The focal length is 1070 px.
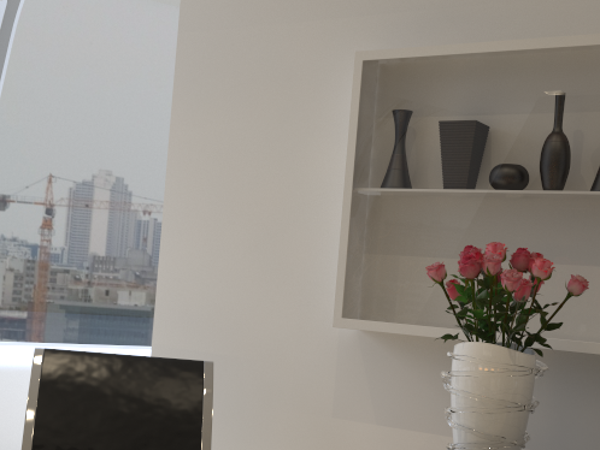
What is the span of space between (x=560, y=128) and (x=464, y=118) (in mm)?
301

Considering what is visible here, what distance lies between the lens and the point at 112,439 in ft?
11.4

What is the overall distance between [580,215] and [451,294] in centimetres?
50

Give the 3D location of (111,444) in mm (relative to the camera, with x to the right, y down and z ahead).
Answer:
(-619, 725, 3453)

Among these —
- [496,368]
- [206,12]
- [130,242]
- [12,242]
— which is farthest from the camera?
[130,242]

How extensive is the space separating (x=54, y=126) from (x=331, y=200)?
328 cm

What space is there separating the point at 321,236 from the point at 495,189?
2.38 ft

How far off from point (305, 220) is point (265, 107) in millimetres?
465

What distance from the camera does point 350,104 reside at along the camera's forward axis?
382cm

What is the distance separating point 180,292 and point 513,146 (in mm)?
1448

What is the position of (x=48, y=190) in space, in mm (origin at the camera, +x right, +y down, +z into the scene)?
(-1601, -222, 6714)

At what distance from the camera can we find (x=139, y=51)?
688cm

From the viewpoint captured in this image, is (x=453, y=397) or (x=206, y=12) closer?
(x=453, y=397)

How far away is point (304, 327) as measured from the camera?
3824mm

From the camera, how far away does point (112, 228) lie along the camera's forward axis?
7.15m

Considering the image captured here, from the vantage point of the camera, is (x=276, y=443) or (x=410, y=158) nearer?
(x=410, y=158)

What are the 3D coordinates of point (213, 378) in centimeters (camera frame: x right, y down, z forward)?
(-32, 58, 400)

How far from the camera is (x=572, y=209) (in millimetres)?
3214

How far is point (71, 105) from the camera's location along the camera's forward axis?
665 centimetres

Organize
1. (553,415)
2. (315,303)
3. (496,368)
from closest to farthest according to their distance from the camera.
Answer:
(496,368)
(553,415)
(315,303)

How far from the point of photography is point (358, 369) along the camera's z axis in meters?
3.70

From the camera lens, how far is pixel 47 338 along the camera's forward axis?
704 cm

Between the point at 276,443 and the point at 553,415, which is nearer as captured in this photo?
the point at 553,415
